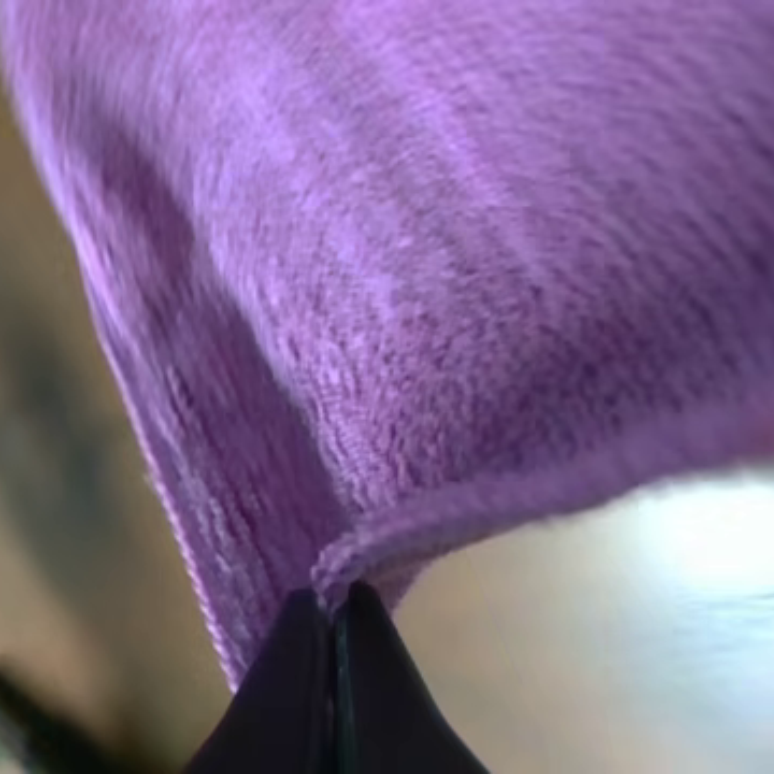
<question>whats the distance to the purple cloth located at (532, 254) from the gripper fingers
Report lengths in centimeters. No need to be exact.</question>
<answer>6 centimetres, roughly.</answer>
